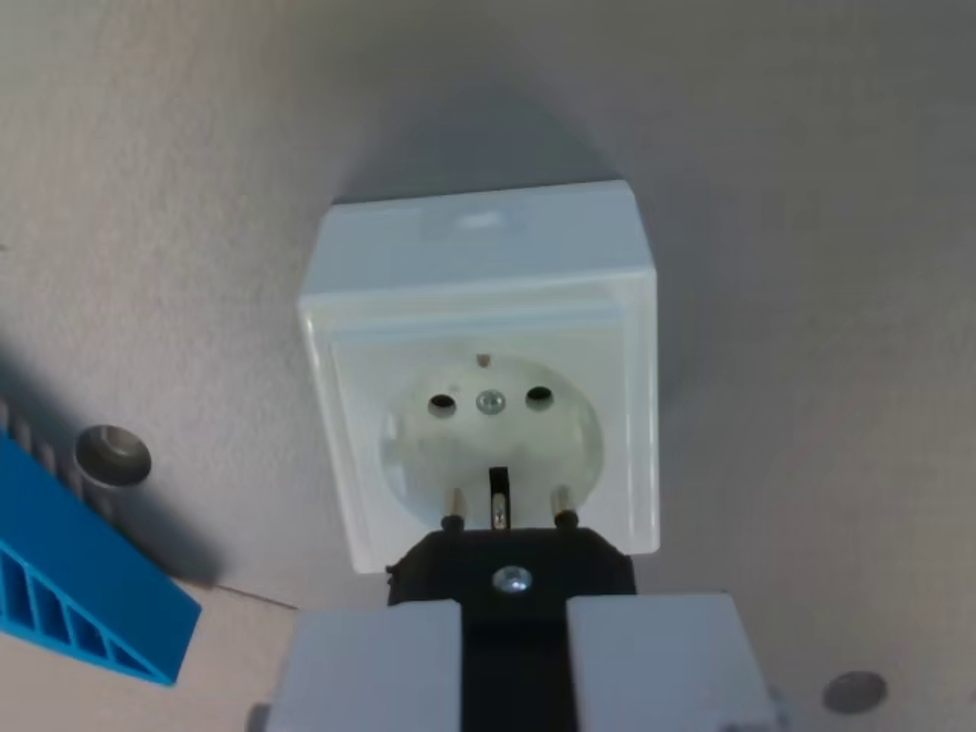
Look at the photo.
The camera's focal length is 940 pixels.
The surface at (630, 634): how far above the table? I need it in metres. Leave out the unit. 0.109
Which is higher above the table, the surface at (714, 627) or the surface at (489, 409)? surface at (714, 627)
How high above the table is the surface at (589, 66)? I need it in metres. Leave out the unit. 0.000
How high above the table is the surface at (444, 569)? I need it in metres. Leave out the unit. 0.095
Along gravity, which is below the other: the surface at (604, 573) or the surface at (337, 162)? surface at (337, 162)
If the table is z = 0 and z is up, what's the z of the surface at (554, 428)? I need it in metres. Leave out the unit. 0.035
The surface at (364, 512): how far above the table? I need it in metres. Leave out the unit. 0.047
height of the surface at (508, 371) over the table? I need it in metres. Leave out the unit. 0.032
